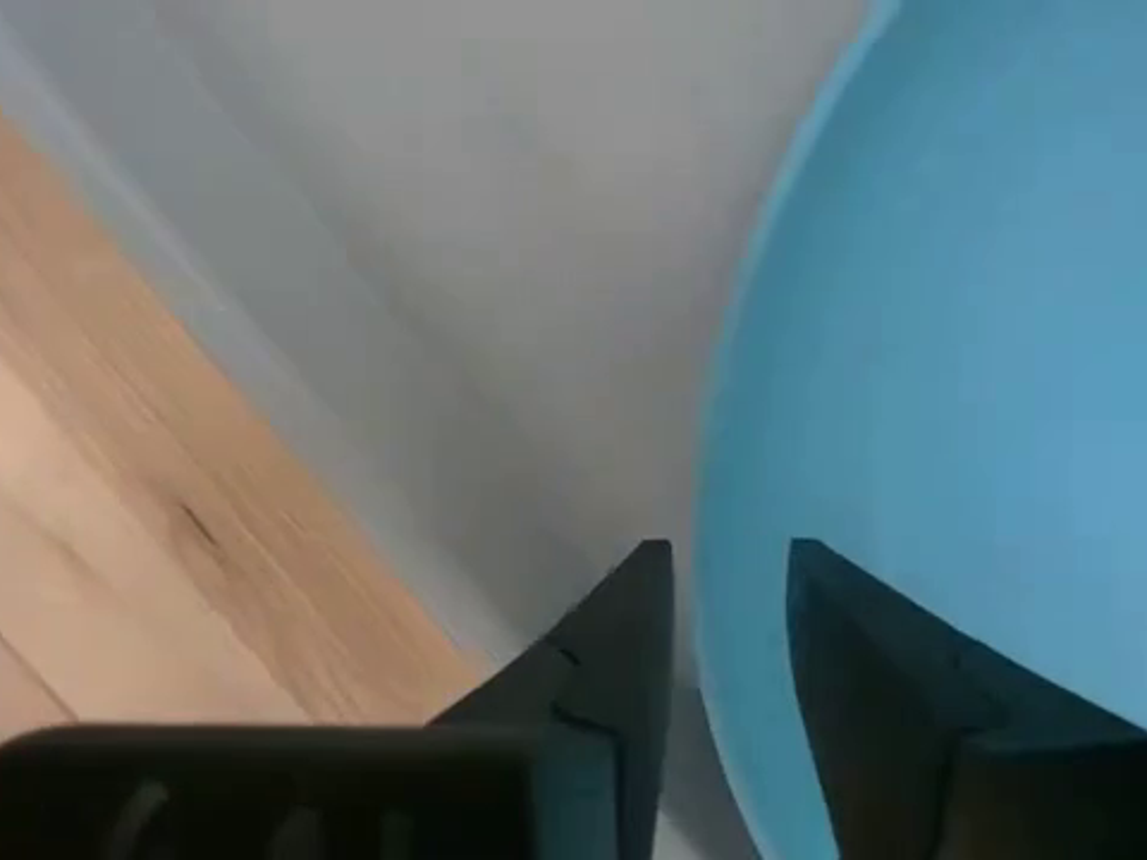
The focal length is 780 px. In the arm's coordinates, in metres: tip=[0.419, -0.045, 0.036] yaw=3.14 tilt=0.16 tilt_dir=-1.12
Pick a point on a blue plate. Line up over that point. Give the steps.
Blue plate: at (1069, 369)
Where the gripper would land: (726, 526)
Error right in the picture ≈ 0.054 m
Error up in the picture ≈ 0.025 m
Picture right, in the arm's axes = (cos(yaw), sin(yaw)) = (cos(3.14), sin(3.14)) = (-1.000, 0.002)
Picture up, in the arm's axes = (-sin(yaw), cos(yaw)) = (-0.002, -1.000)
Move = error right × picture right + error up × picture up = 0.054 × (-1.000, 0.002) + 0.025 × (-0.002, -1.000) = (-0.054, -0.025) m
Target = tip + move = (0.419, -0.045) + (-0.054, -0.025) = (0.365, -0.070) m
Distance to move = √((-0.054)² + (-0.025)²) = 0.060 m
Lined up before moving (within 0.02 m)? 0.060 ≥ 0.02, so no
